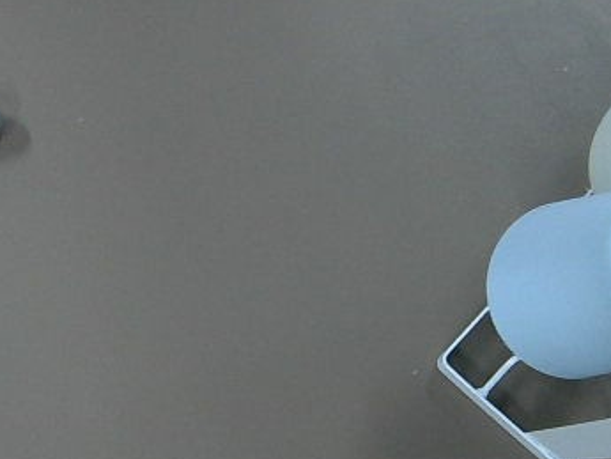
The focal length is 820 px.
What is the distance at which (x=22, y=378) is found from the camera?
1.361 feet

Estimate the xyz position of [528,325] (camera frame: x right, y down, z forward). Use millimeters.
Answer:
(88, 38, 334)

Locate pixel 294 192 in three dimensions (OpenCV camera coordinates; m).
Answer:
(-0.006, -0.020, 0.456)

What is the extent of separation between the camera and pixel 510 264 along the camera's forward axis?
13.53 inches

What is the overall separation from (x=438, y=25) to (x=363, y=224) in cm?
12.8

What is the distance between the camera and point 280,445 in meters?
0.413

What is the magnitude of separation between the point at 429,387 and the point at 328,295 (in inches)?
2.77

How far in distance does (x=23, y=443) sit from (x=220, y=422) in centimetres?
10.2

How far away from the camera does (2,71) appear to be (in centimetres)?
46.7

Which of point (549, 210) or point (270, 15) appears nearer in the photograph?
point (549, 210)

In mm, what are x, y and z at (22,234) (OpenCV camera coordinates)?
(-154, 2, 439)

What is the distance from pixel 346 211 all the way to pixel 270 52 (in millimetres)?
104

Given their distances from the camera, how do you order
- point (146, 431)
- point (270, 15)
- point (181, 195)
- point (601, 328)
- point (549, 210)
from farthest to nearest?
point (270, 15) → point (181, 195) → point (146, 431) → point (549, 210) → point (601, 328)

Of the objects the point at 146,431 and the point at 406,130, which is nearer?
the point at 146,431

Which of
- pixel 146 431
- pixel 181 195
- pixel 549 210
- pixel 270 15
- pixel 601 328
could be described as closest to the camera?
pixel 601 328

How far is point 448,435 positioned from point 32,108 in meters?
0.288

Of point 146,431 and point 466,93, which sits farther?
point 466,93

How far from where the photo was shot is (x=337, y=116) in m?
0.471

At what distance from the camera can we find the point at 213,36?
48.1cm

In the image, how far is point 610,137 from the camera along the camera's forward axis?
0.360 m

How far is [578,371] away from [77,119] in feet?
0.963

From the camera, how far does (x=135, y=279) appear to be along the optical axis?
43.5 cm

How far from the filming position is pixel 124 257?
438 mm
